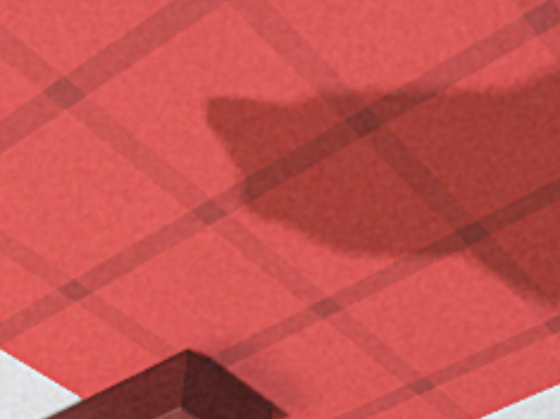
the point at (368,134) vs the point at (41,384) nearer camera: point at (368,134)
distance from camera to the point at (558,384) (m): 0.261
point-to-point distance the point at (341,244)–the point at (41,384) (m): 0.095
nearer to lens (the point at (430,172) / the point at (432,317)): point at (430,172)
